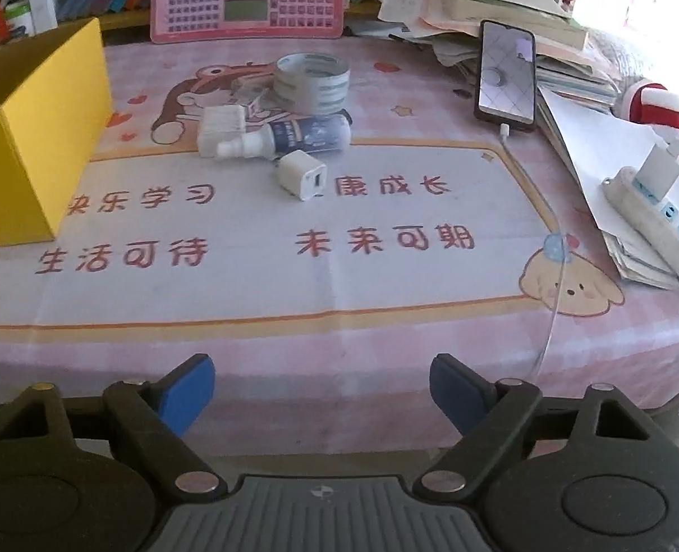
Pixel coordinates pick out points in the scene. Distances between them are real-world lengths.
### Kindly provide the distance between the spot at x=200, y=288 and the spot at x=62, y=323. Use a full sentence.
A string stretched from the spot at x=200, y=288 to the spot at x=62, y=323 would measure 0.098 metres.

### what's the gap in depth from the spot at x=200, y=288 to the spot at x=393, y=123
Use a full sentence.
Behind the spot at x=200, y=288, at a greater camera distance, sits the spot at x=393, y=123, by 0.160 metres.

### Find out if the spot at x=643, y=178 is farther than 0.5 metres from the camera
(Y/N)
N

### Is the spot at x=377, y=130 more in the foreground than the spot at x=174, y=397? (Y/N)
N

